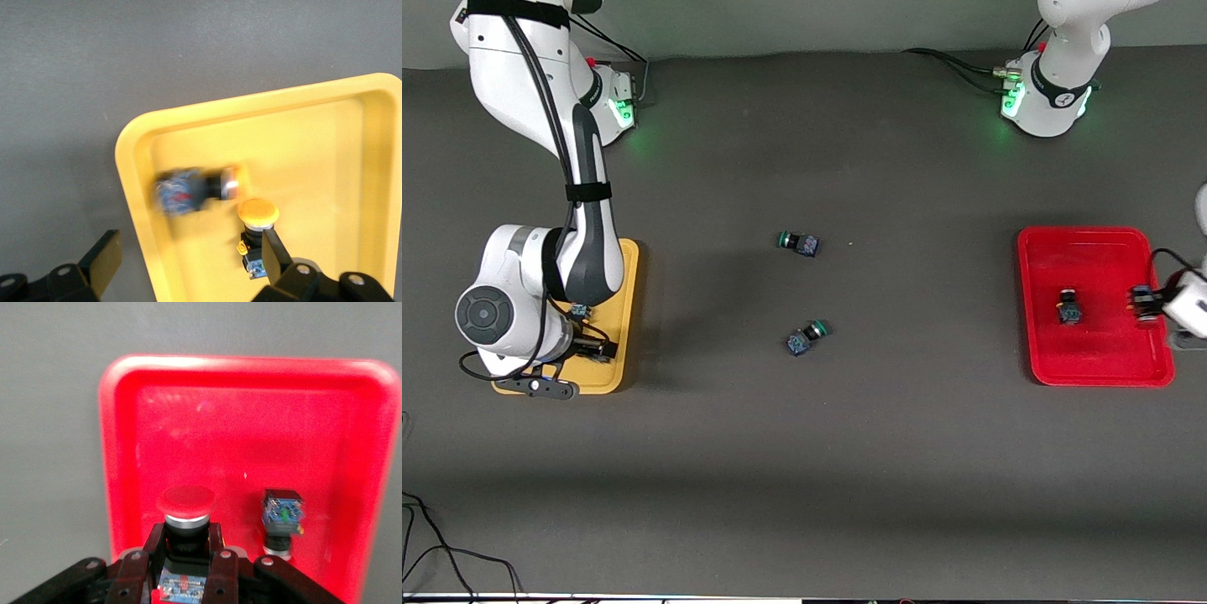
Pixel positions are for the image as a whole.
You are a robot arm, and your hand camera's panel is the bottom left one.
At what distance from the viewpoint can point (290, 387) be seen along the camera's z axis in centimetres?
23.2

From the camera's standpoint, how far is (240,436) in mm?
245

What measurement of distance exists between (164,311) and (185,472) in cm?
15.3

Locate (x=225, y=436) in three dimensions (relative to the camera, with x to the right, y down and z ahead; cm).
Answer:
(2.3, -1.9, 24.6)

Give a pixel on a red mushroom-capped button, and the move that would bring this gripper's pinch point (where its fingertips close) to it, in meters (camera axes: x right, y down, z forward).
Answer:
(186, 499), offset (0.000, -0.036, -0.015)

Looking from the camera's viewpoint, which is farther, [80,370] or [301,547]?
[301,547]

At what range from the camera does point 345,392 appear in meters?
0.23

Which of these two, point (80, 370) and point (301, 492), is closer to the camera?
point (80, 370)

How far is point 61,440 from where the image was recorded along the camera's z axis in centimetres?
25.3

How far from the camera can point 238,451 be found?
24.9 cm

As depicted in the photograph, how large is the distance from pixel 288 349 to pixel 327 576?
254 millimetres

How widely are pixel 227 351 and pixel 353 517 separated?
20.7cm

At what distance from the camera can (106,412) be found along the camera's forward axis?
0.714ft

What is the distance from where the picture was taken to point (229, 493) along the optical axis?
0.856 feet

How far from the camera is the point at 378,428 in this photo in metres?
0.22

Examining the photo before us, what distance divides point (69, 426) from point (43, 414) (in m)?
0.03

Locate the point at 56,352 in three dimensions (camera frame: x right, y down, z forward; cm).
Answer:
(-14.1, -9.9, 23.1)

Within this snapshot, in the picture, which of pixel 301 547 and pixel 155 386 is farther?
pixel 301 547
